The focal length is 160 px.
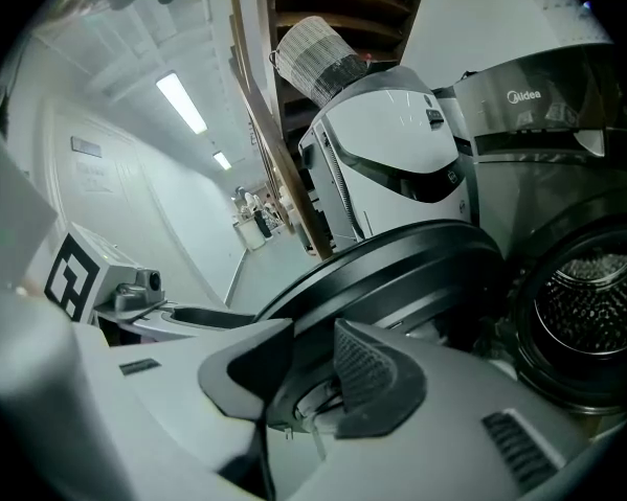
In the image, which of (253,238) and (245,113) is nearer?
(245,113)

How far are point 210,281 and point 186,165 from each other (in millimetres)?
2351

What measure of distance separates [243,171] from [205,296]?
437.2cm

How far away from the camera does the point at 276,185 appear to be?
2.42 meters

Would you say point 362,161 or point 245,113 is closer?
point 362,161

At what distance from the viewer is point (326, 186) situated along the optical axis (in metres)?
0.78

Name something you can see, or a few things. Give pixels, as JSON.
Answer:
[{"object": "drum", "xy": [589, 303]}]

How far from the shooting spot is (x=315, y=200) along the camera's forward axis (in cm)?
170.2

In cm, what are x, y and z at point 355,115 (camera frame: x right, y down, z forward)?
(13.9, -45.4, 42.2)

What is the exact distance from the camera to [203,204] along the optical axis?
2.53 metres

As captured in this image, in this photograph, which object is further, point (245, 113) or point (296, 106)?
point (245, 113)

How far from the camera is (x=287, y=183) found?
1376 millimetres

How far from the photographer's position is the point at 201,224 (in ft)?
7.11

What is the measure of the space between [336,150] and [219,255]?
2.42 m

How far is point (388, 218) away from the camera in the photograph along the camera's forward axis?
537mm

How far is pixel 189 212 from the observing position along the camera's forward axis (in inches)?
76.97

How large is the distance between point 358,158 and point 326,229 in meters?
1.12

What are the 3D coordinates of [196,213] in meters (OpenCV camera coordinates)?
(-1.840, -0.558, 2.129)
